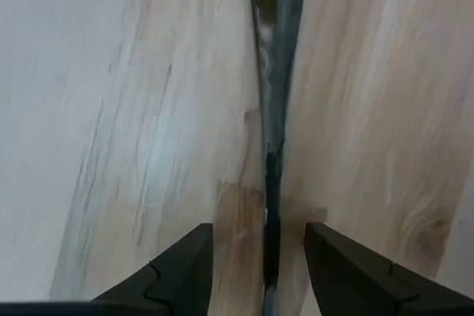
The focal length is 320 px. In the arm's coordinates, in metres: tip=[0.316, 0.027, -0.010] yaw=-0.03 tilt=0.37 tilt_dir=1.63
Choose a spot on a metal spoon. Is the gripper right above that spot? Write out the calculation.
Metal spoon: at (282, 45)
Spot straight below the gripper: (263, 236)
Offset right in the picture ≈ 0.007 m
Offset up in the picture ≈ 0.066 m
Picture right, in the arm's axes = (cos(yaw), sin(yaw)) = (cos(-0.03), sin(-0.03)) = (1.000, -0.030)
Picture up, in the arm's axes = (-sin(yaw), cos(yaw)) = (0.030, 1.000)
Move = offset right × picture right + offset up × picture up = 0.007 × (1.000, -0.030) + 0.066 × (0.030, 1.000) = (0.009, 0.066) m
New position = tip + move = (0.316, 0.027) + (0.009, 0.066) = (0.325, 0.093) m
Length of the move = √(0.009² + 0.066²) = 0.067 m
Lined up (within 0.02 m)? 0.067 ≥ 0.02, so no
